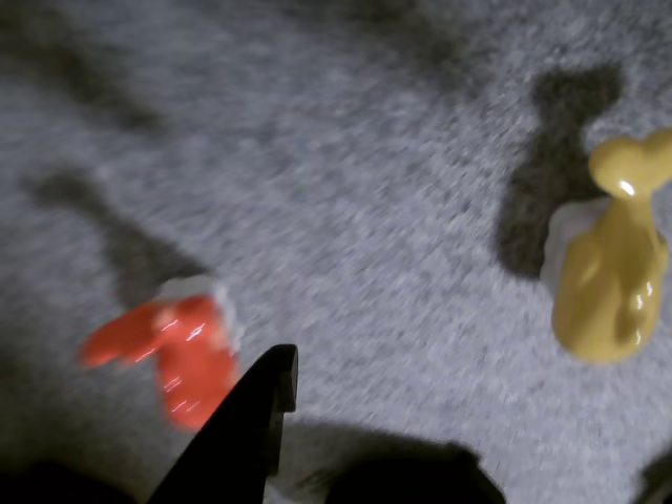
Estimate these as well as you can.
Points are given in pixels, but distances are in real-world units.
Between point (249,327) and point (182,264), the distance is 55 mm.
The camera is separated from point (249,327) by 224 mm.
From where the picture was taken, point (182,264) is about 205 mm away.
